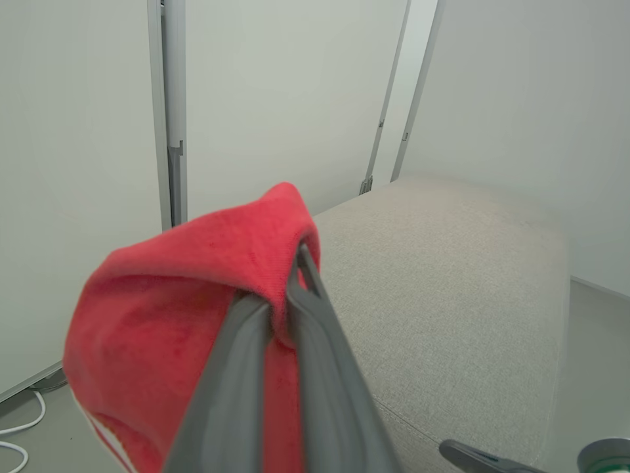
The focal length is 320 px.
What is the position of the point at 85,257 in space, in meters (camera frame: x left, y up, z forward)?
(0.449, -0.043, 0.585)

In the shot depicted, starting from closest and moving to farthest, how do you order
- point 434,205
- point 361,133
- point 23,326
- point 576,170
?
point 23,326, point 434,205, point 576,170, point 361,133

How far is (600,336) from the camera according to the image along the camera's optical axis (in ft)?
3.337

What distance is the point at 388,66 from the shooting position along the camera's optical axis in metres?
1.295

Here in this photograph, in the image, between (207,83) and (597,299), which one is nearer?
(207,83)

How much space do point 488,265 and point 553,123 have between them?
771 mm

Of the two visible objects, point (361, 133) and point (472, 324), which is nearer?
point (472, 324)

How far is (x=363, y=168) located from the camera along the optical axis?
150.5 centimetres

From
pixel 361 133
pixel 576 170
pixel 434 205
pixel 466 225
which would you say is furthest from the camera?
pixel 361 133

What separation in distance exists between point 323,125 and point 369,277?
0.711 metres

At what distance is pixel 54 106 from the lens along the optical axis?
17.77 inches

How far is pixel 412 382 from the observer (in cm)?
39.4

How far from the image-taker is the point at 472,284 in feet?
1.867

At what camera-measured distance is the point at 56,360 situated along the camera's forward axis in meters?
0.605

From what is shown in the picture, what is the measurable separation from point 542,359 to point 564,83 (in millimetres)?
994

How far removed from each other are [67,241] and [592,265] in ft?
5.197

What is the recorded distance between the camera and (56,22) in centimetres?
41.3

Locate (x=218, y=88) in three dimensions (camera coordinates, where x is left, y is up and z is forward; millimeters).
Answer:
(215, 333, 689)

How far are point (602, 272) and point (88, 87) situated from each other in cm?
160.1

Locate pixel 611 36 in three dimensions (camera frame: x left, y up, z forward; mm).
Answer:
(-874, 589, 937)

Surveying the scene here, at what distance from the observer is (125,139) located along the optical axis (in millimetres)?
567

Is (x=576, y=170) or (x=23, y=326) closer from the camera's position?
(x=23, y=326)

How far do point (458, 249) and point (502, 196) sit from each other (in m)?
0.561
